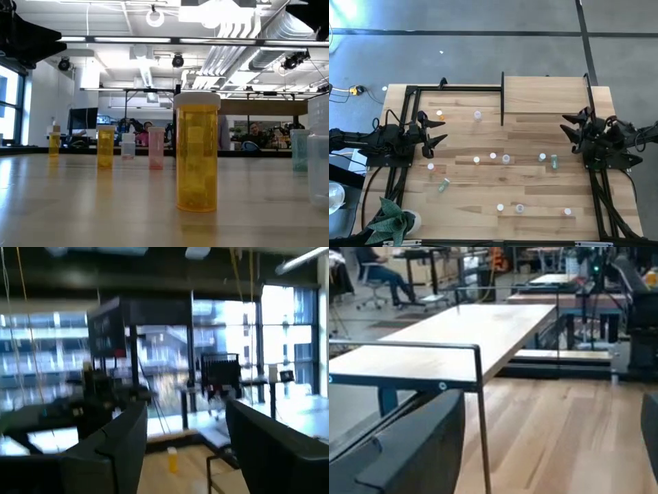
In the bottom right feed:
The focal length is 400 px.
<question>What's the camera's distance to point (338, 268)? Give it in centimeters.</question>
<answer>409.6 cm, roughly.</answer>
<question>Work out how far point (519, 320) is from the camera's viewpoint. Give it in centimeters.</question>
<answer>Roughly 62.5 cm from the viewpoint.</answer>
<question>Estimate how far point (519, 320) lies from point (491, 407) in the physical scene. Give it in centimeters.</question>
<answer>It comes to 15.6 cm.</answer>
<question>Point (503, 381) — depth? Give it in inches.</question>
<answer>I'd estimate 31.1 in.</answer>
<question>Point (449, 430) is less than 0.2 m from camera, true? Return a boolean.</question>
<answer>True</answer>
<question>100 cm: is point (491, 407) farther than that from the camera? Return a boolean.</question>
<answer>False</answer>
